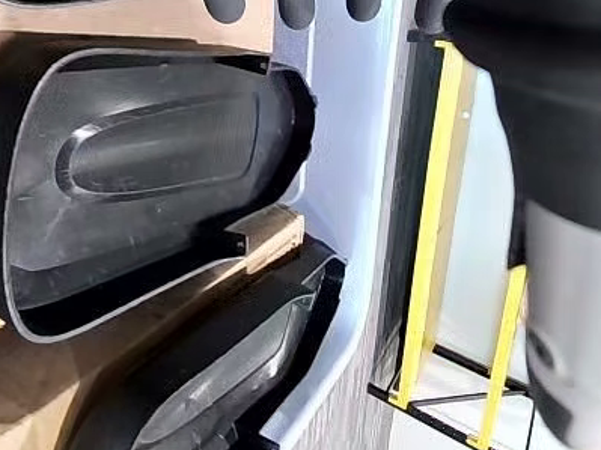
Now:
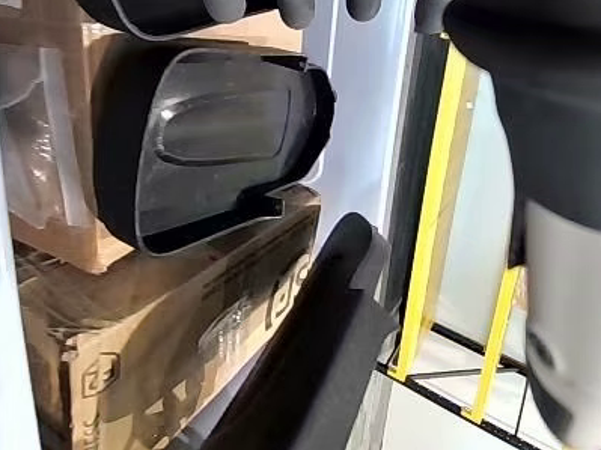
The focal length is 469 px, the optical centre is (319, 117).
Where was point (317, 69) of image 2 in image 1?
[290, 71]
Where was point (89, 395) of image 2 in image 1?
out of view
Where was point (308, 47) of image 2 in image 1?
[281, 47]
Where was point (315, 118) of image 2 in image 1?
[293, 127]
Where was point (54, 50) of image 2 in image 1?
out of view
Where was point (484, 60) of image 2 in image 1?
on the gripper
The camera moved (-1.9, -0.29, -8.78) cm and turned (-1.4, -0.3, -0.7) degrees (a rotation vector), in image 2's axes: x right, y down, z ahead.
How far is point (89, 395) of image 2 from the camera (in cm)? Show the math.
Match in image 1: out of view, so can't triangulate
Depth by eye ≈ 31.3 cm
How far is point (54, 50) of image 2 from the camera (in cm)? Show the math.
Match in image 1: out of view, so can't triangulate
Depth by eye ≈ 30.5 cm
